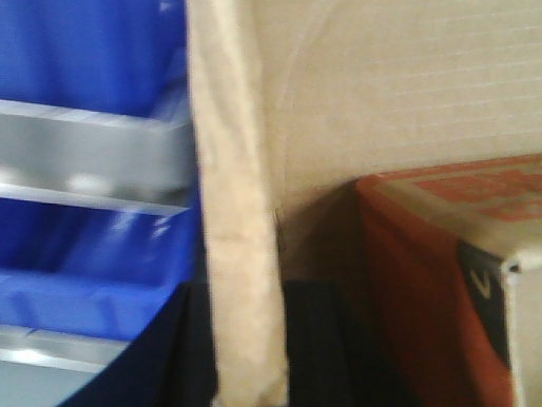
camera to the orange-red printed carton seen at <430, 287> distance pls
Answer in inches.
Around 5.7 in.
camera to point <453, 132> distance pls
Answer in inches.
Around 9.8 in.
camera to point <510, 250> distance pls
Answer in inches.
Around 4.2 in.
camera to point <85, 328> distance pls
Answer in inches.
Around 34.6 in.
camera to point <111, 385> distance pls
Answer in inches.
Around 3.0 in.
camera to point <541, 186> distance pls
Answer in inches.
Around 6.1 in.
